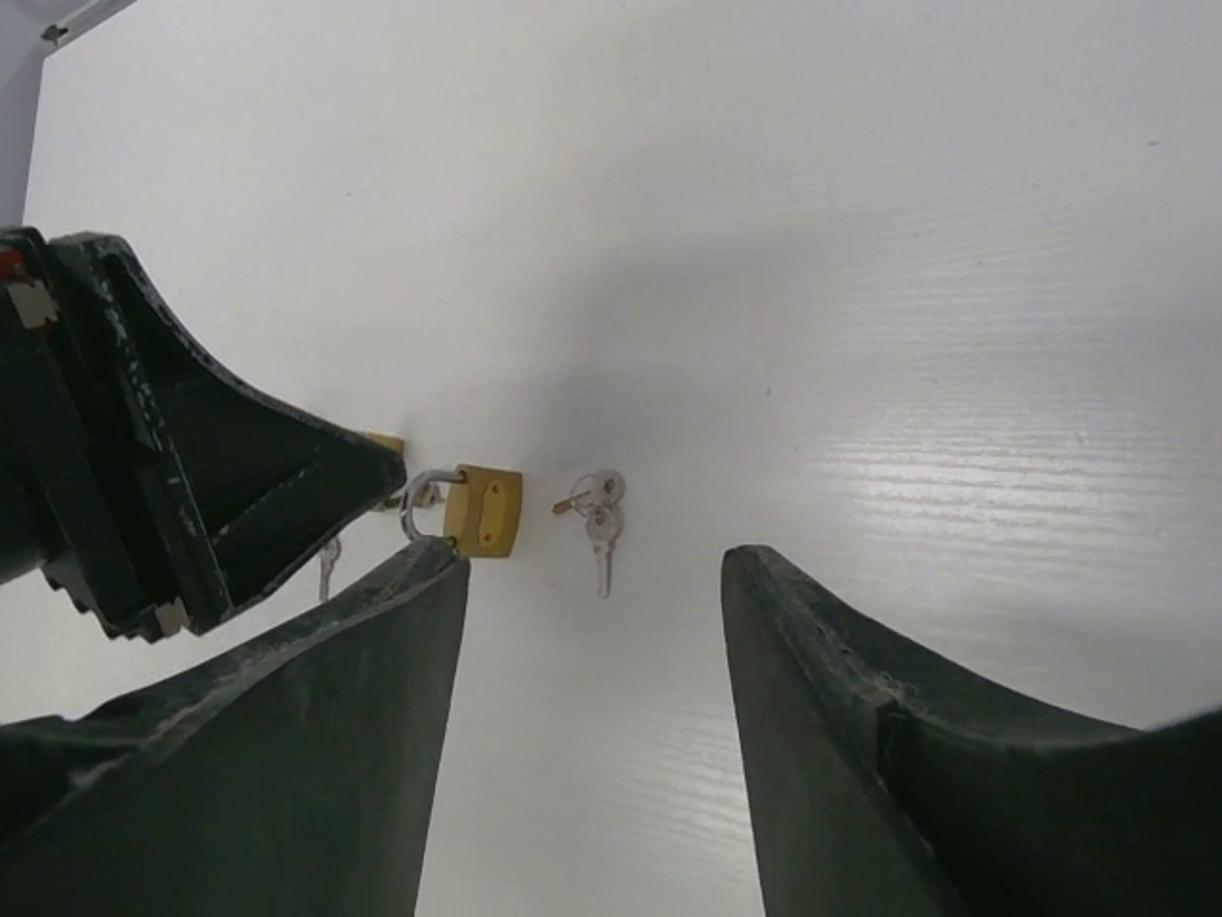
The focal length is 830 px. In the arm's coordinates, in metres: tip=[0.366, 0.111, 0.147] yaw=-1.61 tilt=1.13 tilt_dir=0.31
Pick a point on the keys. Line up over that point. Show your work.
Keys: at (598, 520)
Spot straight below the gripper: (854, 565)
Gap right in the picture ~ -0.100 m
Gap up in the picture ~ 0.017 m
Picture right, in the arm's axes = (cos(yaw), sin(yaw)) = (cos(-1.61), sin(-1.61)) = (-0.039, -0.999)
Picture up, in the arm's axes = (-sin(yaw), cos(yaw)) = (0.999, -0.039)
Move = gap right * picture right + gap up * picture up = -0.100 * (-0.039, -0.999) + 0.017 * (0.999, -0.039) = (0.021, 0.099) m
New position = tip + move = (0.366, 0.111) + (0.021, 0.099) = (0.387, 0.210) m
Length of the move = sqrt(0.021**2 + 0.099**2) = 0.101 m
Lined up before the move (within 0.02 m)? 0.101 >= 0.02, so no
